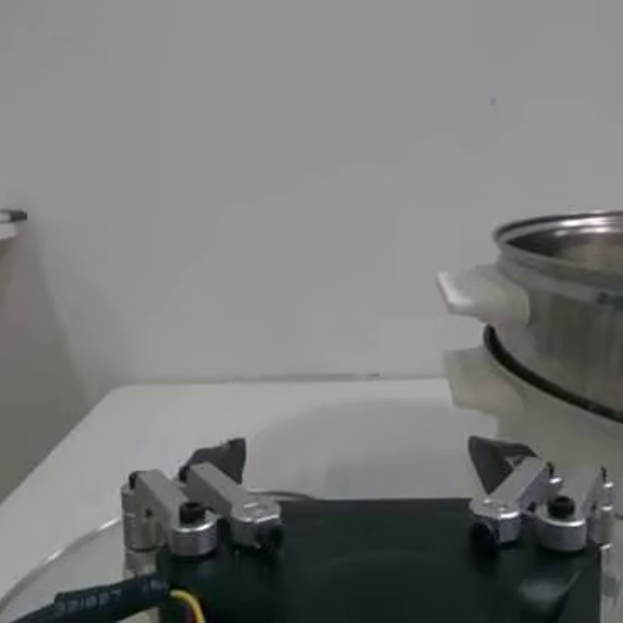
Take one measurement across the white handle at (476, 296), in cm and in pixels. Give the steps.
Real size: about 4.5 cm
Edge pixels: (444, 299), (525, 293)
Size in pixels = sqrt((525 - 444)^2 + (299 - 293)^2) = 81 px
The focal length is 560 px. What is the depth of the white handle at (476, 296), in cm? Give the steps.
Depth = focal length * real size / size in pixels = 560 * 4.5 / 81 = 31.1 cm
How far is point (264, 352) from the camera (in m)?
0.695
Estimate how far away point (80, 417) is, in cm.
72.8
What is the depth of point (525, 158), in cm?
61.9
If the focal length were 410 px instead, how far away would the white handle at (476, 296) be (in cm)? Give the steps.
Depth = focal length * real size / size in pixels = 410 * 4.5 / 81 = 22.8 cm
